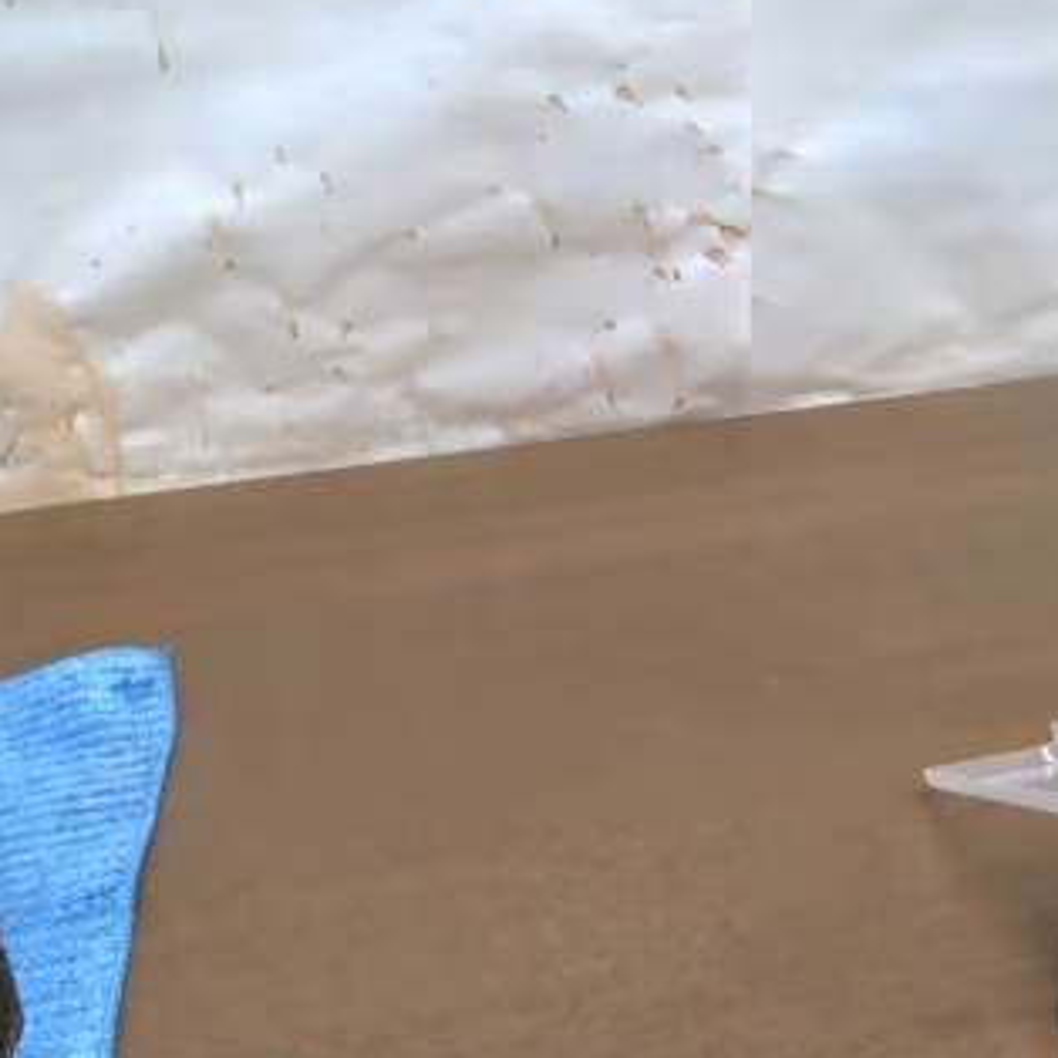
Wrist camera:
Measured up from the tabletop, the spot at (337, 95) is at nineteen centimetres.
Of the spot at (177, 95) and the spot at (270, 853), the spot at (177, 95) is higher.
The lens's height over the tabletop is twenty-five centimetres.
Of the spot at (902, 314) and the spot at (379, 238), the spot at (902, 314) is lower.
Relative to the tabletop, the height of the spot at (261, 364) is six centimetres.
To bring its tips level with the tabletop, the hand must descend seventeen centimetres.
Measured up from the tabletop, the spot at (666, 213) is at twelve centimetres.
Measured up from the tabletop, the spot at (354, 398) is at four centimetres.
